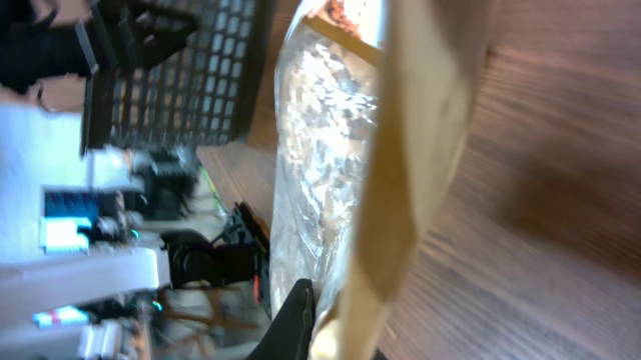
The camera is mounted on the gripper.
If I'm looking through this camera, how far away is the point at x=200, y=185? 122.5 inches.
If I'm looking through this camera, how far away is the point at x=508, y=42? 10.2 inches.
If I'm looking through this camera, how far away is the point at x=599, y=95? 8.3 inches.
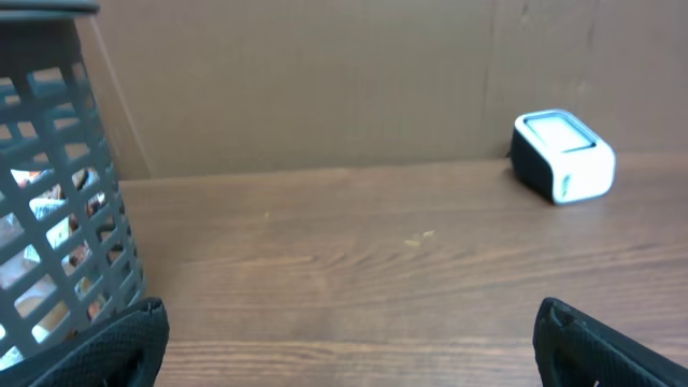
If I'm looking through this camera, how far away is the point at x=632, y=145? 23.1 inches.
If I'm looking through this camera, how far away is the point at x=483, y=238? 16.5 inches.
If I'm looking through this camera, how far away is the point at x=455, y=46? 21.3 inches.
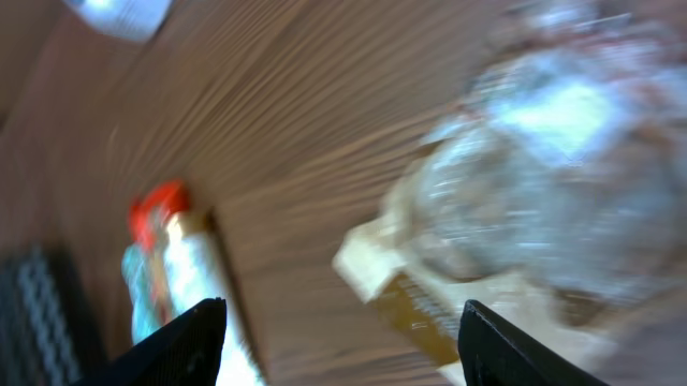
If I'm looking through this camera, how far away is the point at x=17, y=237? 33.1 inches.
If I'm looking through this camera, how far away is the point at x=46, y=75? 23.5 inches.
If I'm looking through this camera, how far away is the point at x=181, y=328? 2.9 inches.
